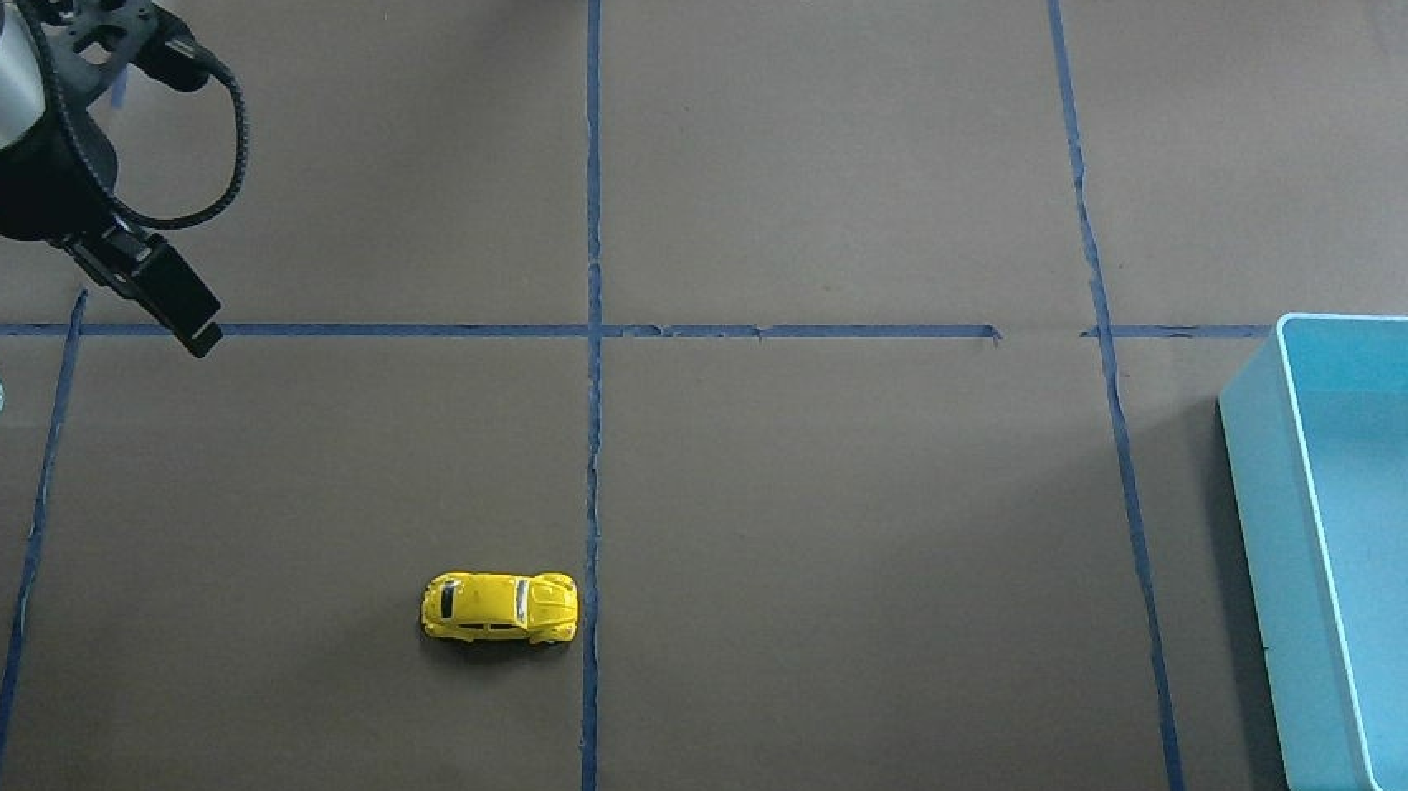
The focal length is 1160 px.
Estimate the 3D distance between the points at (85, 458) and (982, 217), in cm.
72.2
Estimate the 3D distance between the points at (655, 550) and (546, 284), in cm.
23.3
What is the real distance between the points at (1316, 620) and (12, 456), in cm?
91.4
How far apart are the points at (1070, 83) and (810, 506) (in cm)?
45.1
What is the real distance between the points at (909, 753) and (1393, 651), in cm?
35.0
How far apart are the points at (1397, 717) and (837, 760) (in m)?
0.388
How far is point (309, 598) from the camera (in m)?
0.821
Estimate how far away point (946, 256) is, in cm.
92.6
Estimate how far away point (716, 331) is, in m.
0.897
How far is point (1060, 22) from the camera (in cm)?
101.3
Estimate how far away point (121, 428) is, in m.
0.862
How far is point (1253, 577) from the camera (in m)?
0.828
